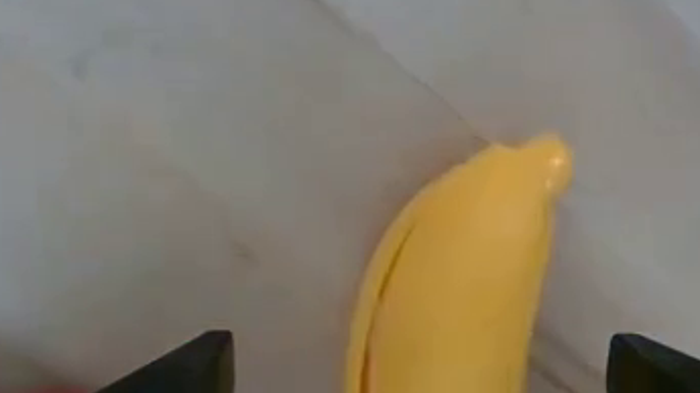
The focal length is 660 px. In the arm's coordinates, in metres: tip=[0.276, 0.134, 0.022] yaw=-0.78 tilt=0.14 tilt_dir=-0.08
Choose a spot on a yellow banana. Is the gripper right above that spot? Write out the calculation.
Yellow banana: pixel (452, 365)
Spot straight below the gripper: (408, 322)
Error right in the image ≈ 0.008 m
Error up in the image ≈ -0.008 m
Image right, in the arm's axes = (cos(yaw), sin(yaw)) = (cos(-0.78), sin(-0.78)) = (0.711, -0.703)
Image up, in the arm's axes = (-sin(yaw), cos(yaw)) = (0.703, 0.711)
Move = error right × image right + error up × image up = 0.008 × (0.711, -0.703) + (-0.008) × (0.703, 0.711) = (0.000, -0.011) m
Goal = tip + move = (0.276, 0.134) + (0.000, -0.011) = (0.276, 0.123) m
Length of the move = √(0.000² + (-0.011)²) = 0.011 m
Lined up (within 0.02 m)? 0.011 < 0.02, so yes
